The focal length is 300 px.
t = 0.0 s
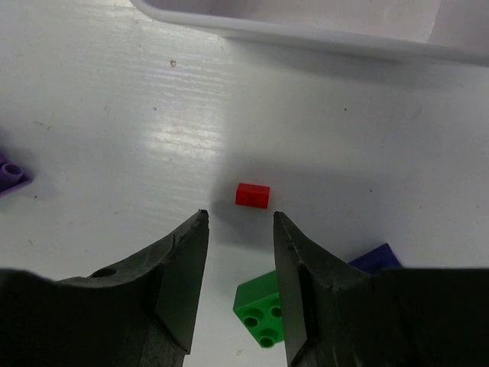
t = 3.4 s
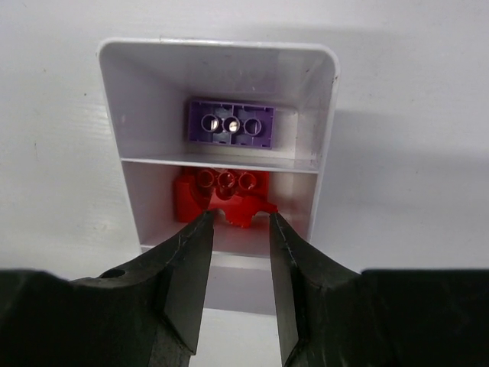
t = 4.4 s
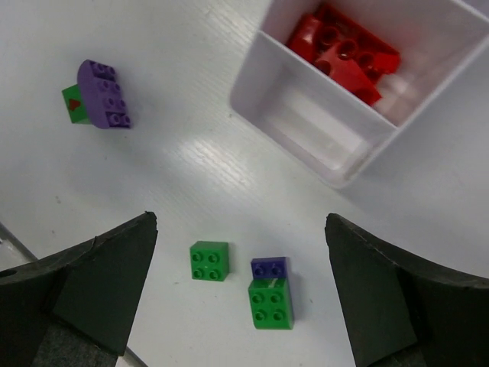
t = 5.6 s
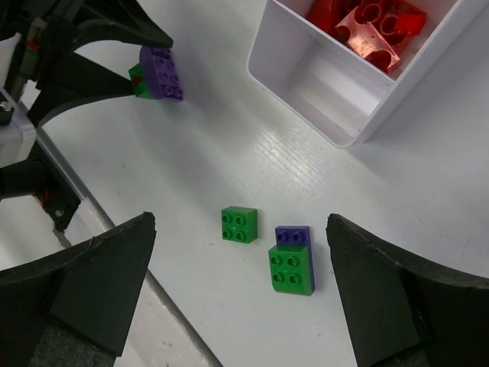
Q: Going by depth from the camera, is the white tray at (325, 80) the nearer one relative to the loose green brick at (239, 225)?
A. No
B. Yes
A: B. Yes
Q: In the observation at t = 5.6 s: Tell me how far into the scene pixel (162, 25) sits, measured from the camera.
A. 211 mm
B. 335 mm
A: B. 335 mm
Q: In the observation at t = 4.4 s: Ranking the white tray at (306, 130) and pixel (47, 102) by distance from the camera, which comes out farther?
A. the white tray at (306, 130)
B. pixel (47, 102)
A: B. pixel (47, 102)
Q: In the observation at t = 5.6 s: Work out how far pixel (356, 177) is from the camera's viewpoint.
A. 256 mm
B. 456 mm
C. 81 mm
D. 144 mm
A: A. 256 mm
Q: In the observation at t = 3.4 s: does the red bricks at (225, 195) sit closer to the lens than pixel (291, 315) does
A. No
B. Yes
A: A. No
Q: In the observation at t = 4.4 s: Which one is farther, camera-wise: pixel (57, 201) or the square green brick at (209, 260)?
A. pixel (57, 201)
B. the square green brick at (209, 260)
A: A. pixel (57, 201)
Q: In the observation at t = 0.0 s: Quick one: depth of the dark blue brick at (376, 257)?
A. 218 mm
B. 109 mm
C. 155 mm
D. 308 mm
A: C. 155 mm
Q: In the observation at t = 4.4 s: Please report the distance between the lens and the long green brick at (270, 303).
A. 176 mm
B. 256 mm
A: B. 256 mm
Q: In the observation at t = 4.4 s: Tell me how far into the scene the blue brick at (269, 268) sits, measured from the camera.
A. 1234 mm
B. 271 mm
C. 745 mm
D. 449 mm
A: B. 271 mm
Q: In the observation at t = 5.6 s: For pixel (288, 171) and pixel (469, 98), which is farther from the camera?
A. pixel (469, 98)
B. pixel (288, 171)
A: B. pixel (288, 171)
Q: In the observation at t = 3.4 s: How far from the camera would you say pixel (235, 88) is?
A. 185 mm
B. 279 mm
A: A. 185 mm
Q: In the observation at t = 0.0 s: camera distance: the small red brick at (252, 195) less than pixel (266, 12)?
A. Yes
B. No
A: B. No
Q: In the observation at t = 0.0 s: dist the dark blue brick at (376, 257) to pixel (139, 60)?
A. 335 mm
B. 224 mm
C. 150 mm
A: C. 150 mm
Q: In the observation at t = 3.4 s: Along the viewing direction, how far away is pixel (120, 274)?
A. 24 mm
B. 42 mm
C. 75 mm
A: C. 75 mm
